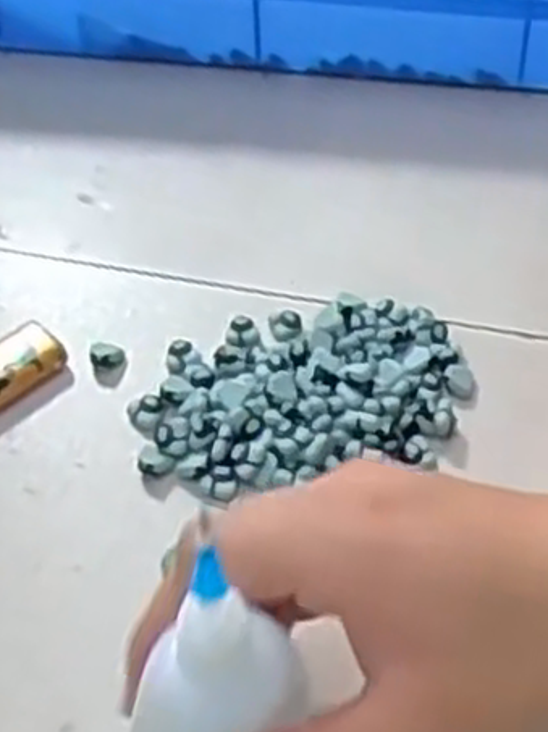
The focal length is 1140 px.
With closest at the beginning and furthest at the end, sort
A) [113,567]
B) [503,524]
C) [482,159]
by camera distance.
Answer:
[503,524] → [113,567] → [482,159]

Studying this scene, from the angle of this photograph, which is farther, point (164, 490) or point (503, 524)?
point (164, 490)

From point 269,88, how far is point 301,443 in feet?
0.693

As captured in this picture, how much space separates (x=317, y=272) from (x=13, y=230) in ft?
0.408

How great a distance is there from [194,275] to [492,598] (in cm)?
21.9

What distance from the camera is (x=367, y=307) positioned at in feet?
1.423

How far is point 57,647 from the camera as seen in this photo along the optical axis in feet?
1.191

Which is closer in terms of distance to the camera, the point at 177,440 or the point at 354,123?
the point at 177,440

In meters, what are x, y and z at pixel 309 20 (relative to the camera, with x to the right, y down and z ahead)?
(0.015, -0.155, 0.499)

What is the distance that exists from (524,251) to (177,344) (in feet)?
0.485

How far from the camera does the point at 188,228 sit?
0.468m

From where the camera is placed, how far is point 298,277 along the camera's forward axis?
17.72 inches

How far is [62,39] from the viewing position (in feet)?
1.777

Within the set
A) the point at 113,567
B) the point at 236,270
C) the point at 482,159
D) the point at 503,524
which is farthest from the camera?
the point at 482,159

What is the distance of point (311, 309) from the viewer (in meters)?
0.441

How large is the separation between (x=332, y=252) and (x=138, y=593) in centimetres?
15.6

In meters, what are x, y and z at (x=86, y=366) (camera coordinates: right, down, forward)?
(-0.067, -0.001, 0.426)

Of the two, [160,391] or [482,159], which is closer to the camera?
[160,391]

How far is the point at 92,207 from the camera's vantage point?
0.479m

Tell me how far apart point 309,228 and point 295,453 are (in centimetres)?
11.5

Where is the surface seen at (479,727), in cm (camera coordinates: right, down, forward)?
(4.8, 8.2, 27.1)

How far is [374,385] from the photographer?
40.5 centimetres

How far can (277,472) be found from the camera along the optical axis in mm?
387
